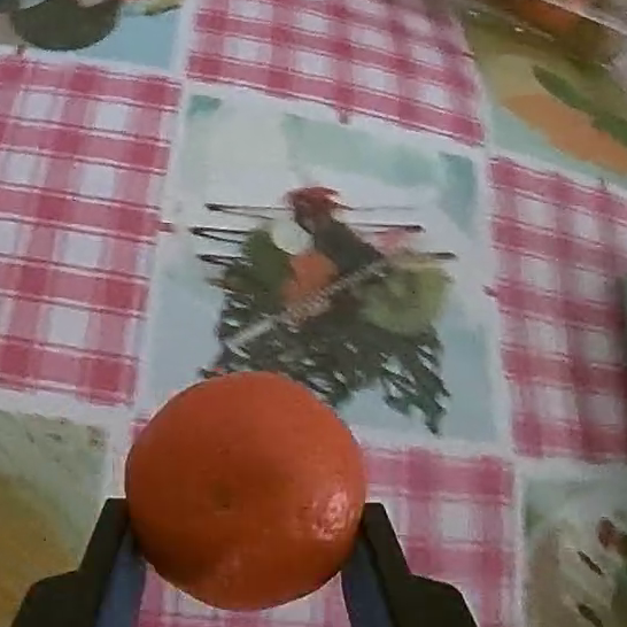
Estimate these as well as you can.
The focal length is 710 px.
1. Please tell me the depth of the orange at <245, 477> as seen from the camera.
9.8 cm
2. Estimate the orange at <245, 477>'s real width, not how big it looks in the image.
3.6 cm
